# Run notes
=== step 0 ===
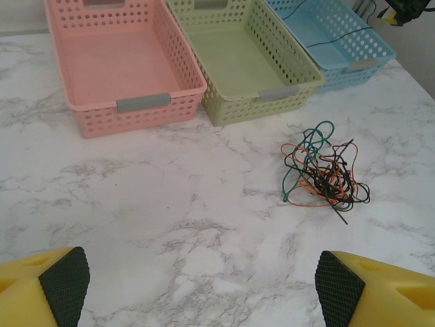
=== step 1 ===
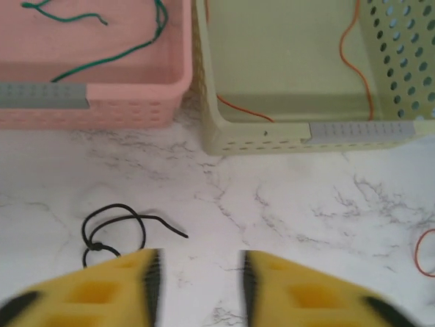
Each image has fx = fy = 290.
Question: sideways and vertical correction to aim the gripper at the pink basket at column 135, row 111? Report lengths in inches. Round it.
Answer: 2 inches left and 0 inches up, then it's aligned.

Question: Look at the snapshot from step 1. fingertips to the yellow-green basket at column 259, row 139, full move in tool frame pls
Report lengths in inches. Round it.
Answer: Travel 1 inch right, 0 inches up and 4 inches forward.

